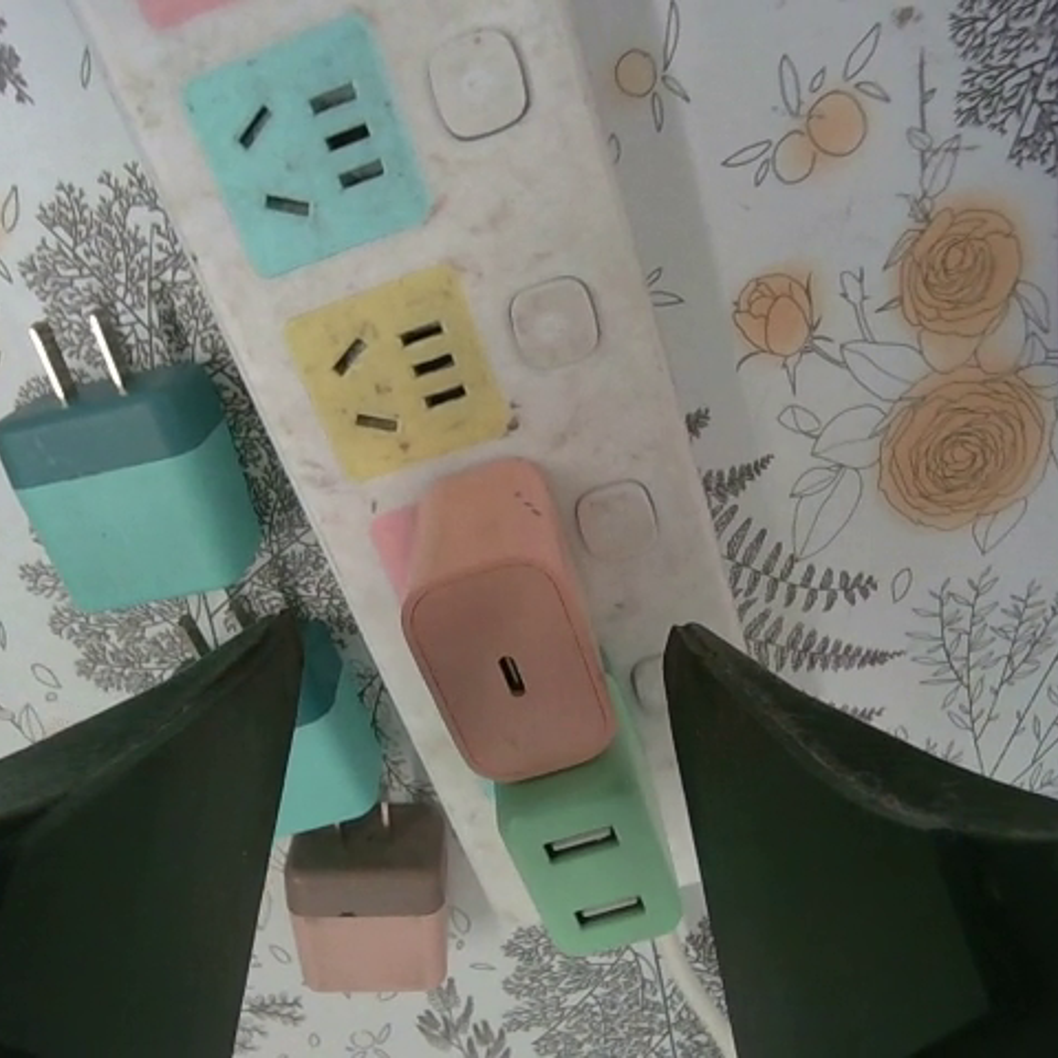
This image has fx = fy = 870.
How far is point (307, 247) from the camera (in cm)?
15.4
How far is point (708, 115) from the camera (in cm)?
17.3
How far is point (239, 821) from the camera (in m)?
0.112
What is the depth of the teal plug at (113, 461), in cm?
17.6
